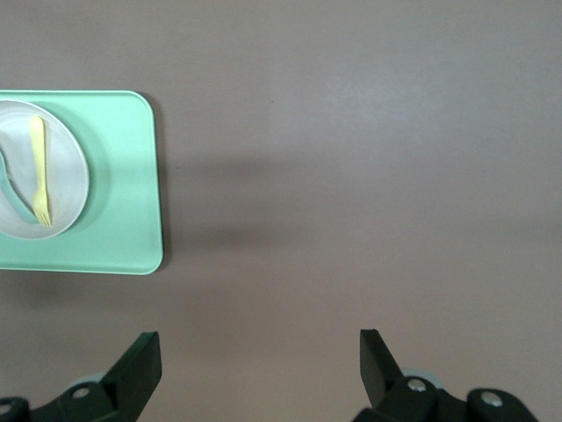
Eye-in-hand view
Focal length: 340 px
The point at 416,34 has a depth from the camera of 16.7 inches.
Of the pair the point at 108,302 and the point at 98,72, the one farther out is the point at 108,302.
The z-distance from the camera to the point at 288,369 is 21.6 inches.
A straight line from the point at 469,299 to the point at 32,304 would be 27.2 inches long.
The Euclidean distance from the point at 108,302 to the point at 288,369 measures 12.2 inches.
